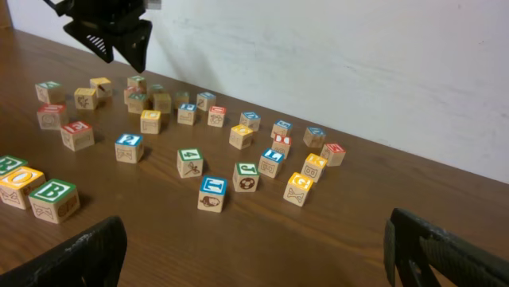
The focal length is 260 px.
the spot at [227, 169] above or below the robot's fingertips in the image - Above.
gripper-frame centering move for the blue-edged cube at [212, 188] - Left: 0.049 metres, down: 0.111 metres.
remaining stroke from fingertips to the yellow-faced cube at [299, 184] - 0.230 metres.
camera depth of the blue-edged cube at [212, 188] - 0.315 metres.
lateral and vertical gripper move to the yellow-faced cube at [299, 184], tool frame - Right: 0.064 metres, down: 0.130 metres.
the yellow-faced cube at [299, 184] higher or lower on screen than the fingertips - Higher.
